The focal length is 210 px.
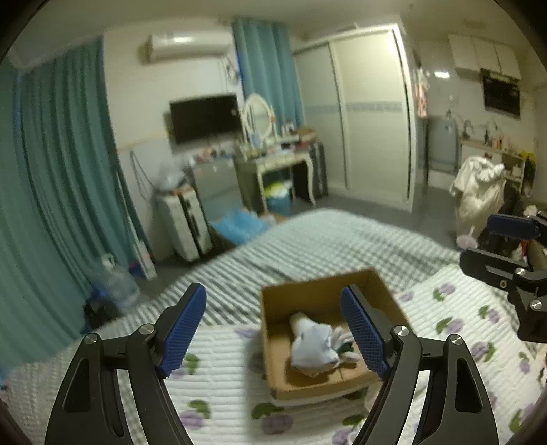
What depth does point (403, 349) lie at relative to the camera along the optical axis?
60 mm

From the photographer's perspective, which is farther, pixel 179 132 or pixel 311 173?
pixel 311 173

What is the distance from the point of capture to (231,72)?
1.896 metres

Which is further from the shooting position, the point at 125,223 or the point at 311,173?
the point at 311,173

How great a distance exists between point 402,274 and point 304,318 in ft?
0.975

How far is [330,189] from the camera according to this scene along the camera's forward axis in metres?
2.750

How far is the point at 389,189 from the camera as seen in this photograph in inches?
83.57

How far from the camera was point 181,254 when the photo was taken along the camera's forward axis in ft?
5.891

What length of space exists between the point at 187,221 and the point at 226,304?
137.0 cm

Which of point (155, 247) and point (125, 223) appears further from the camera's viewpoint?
point (155, 247)

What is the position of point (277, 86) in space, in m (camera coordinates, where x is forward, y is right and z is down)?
(2.222, 0.059, -1.664)

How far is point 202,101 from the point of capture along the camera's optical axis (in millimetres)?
1736

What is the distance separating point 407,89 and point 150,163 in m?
2.543

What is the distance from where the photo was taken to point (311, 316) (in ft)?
1.279

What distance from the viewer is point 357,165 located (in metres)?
2.328

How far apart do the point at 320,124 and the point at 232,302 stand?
2.596 metres

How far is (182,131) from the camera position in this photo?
1.712 m

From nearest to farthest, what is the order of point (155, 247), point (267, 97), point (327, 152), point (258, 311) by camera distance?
point (258, 311) → point (155, 247) → point (267, 97) → point (327, 152)

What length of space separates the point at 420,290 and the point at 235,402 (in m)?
0.460

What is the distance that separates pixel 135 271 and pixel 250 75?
7.881 feet

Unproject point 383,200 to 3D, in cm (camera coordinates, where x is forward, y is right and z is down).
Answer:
(222.3, 127.5, -26.7)

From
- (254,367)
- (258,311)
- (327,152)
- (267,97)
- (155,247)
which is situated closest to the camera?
(254,367)

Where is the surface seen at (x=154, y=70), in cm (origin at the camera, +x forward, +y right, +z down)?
(138.7, -110.1, -144.3)
